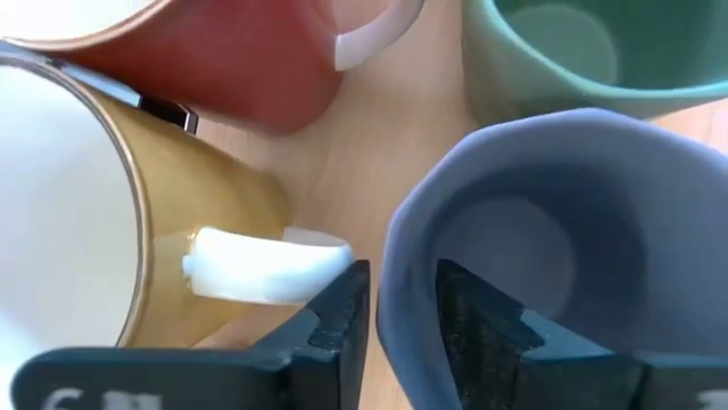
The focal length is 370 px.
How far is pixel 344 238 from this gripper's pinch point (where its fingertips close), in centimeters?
8.0

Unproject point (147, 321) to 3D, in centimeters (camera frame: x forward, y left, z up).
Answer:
(7.7, 4.7, -2.4)

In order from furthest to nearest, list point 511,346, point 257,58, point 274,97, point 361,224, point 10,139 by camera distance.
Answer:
point 361,224 > point 274,97 > point 257,58 > point 10,139 > point 511,346

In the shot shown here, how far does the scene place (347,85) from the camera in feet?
0.623

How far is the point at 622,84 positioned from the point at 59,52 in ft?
0.673

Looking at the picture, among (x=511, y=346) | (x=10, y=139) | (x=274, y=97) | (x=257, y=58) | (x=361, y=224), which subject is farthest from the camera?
(x=361, y=224)

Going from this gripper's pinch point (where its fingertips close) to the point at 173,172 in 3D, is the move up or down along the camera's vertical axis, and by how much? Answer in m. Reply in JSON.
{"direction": "up", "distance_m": 0.028}

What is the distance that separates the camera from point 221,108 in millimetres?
127

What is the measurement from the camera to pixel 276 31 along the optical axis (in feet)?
0.347

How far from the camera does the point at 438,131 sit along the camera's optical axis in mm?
182

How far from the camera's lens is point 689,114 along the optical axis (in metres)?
0.199

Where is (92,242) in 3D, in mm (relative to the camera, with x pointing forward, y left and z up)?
(78, 59, -7)

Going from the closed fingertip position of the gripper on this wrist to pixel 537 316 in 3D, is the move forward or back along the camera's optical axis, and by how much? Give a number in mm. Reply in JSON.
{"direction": "back", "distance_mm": 39}

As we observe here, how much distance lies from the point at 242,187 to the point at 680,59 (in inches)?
6.67

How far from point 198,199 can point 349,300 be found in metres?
0.048

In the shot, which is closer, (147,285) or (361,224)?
(147,285)

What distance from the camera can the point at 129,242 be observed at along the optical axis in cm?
7.6

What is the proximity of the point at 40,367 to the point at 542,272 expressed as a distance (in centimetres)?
16.1

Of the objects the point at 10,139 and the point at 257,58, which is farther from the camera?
the point at 257,58

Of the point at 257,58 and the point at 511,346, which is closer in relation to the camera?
the point at 511,346

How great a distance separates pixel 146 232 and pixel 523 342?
0.243 feet

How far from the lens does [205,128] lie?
20.2 cm

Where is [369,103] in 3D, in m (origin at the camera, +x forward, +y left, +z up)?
(0.188, -0.001, 0.054)

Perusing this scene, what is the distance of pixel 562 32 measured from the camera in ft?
0.580

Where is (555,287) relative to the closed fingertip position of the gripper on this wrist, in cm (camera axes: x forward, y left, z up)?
(4.6, -7.0, -1.4)

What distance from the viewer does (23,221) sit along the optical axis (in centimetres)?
8.2

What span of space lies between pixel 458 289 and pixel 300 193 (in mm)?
123
